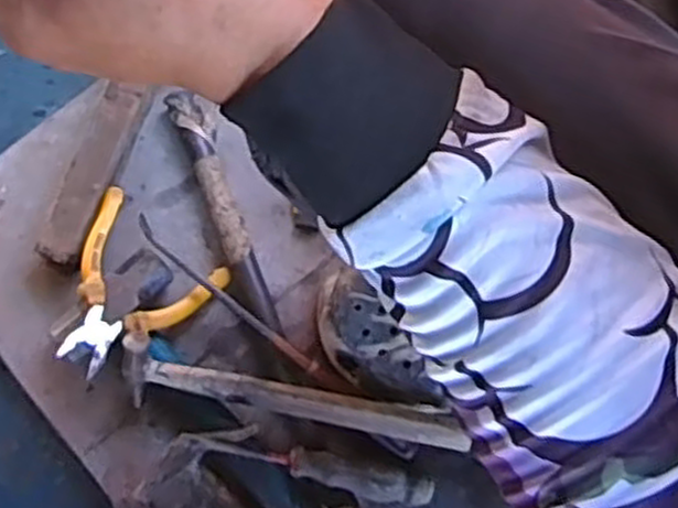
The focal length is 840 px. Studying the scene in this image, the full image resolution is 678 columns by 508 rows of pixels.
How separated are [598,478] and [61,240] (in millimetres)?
506

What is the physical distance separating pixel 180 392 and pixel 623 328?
448 mm

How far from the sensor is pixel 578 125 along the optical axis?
319mm

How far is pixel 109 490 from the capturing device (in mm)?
678

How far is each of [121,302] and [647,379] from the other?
0.469m

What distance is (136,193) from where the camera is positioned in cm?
72.3

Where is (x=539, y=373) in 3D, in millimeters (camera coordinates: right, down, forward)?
(63, 37, 283)

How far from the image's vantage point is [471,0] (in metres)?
0.304

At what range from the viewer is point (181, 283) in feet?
2.298

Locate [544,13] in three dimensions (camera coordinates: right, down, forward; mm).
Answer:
(77, -92, 318)

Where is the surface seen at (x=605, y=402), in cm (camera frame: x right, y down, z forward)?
(8.4, 4.6, 28.6)

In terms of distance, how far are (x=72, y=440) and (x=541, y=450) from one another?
49.2cm

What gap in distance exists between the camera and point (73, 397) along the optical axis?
695 mm

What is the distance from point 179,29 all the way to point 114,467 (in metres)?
0.515

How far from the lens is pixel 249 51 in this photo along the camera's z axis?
0.826ft

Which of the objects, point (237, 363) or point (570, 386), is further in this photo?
point (237, 363)

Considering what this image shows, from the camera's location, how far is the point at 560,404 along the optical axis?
0.940 feet

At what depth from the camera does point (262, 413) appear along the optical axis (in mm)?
672

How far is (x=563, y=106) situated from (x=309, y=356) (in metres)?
0.412
